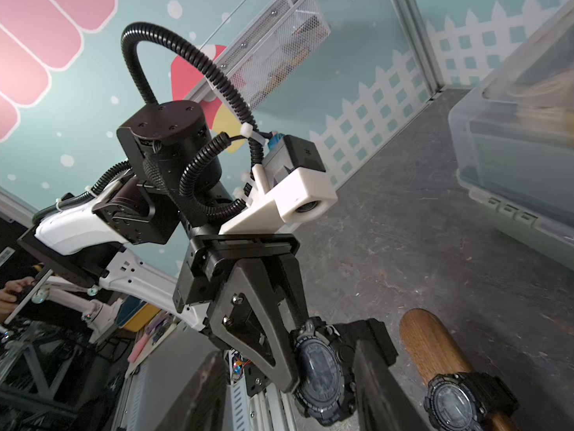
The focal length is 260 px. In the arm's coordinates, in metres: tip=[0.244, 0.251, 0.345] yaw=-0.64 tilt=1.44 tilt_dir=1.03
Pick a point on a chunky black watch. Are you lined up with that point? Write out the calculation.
Chunky black watch: pixel (464, 396)
Spot straight below the gripper: below the picture
Gap right in the picture ≈ 0.033 m
Gap up in the picture ≈ 0.062 m
Picture right, in the arm's axes = (cos(yaw), sin(yaw)) = (cos(-0.64), sin(-0.64)) = (0.802, -0.597)
Picture up, in the arm's axes = (-sin(yaw), cos(yaw)) = (0.597, 0.802)
Move = gap right · picture right + gap up · picture up = 0.033 · (0.802, -0.597) + 0.062 · (0.597, 0.802) = (0.063, 0.030) m
Target = tip + move = (0.244, 0.251) + (0.063, 0.030) = (0.307, 0.281) m
Distance to move = √(0.063² + 0.030²) = 0.070 m
Lined up (within 0.02 m)? 0.070 ≥ 0.02, so no
